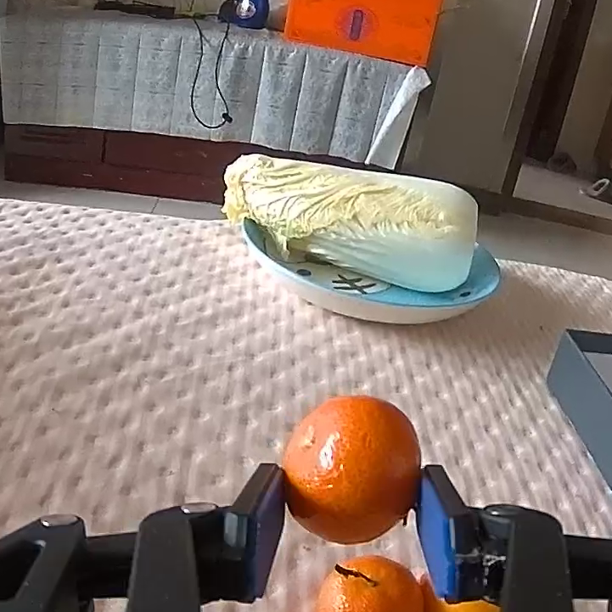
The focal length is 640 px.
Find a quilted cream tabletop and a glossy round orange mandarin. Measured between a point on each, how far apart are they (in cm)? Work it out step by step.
Quilted cream tabletop: at (14, 352), depth ≈ 32.6 cm
Glossy round orange mandarin: at (351, 467), depth ≈ 14.0 cm
Difference in the image plane ≈ 19.3 cm
Depth difference = 32.6 - 14.0 = 18.6 cm
Straight-line distance = sqrt(difference in the image plane^2 + depth difference^2) = sqrt(19.3^2 + 18.6^2) = 26.8 cm
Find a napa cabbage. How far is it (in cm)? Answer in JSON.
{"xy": [354, 221], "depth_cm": 45.0}
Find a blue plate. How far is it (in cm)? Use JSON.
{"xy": [439, 310], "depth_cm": 42.7}
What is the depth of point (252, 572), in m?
0.104
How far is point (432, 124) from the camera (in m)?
2.113
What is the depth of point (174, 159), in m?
1.686
